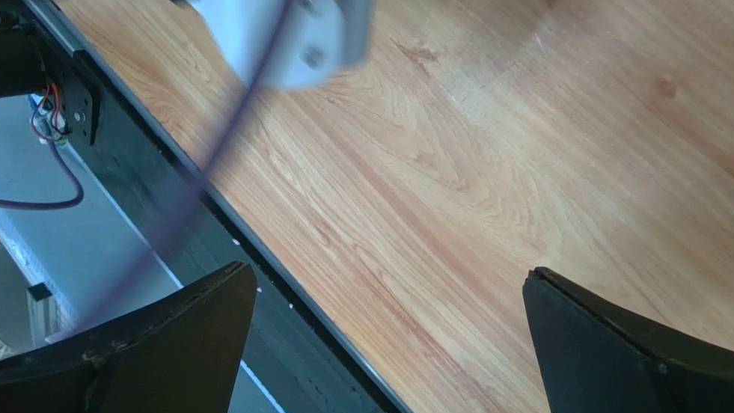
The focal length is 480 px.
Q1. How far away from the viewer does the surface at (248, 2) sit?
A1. Roughly 14.4 cm from the viewpoint.

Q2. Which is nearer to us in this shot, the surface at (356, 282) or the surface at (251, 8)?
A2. I'd say the surface at (251, 8).

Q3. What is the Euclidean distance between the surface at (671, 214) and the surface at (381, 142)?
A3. That's roughly 14.9 cm.

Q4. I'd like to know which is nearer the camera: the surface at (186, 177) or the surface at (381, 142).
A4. The surface at (381, 142), I think.

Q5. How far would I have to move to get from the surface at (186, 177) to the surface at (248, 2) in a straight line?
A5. roughly 30.8 cm

